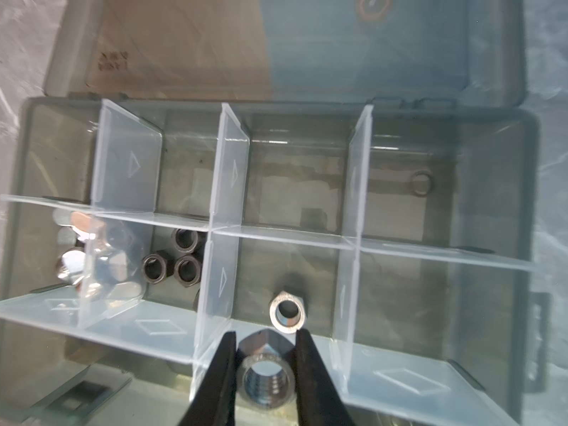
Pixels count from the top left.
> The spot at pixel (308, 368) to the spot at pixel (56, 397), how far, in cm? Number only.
19.8
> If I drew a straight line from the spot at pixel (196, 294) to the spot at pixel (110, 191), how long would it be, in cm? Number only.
8.9
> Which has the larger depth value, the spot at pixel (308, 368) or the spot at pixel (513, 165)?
spot at pixel (513, 165)
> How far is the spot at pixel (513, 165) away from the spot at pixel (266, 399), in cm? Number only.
14.7
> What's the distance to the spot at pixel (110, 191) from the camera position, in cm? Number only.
13.8
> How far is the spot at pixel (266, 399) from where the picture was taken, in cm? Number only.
6.9
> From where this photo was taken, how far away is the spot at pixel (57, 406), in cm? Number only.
14.7
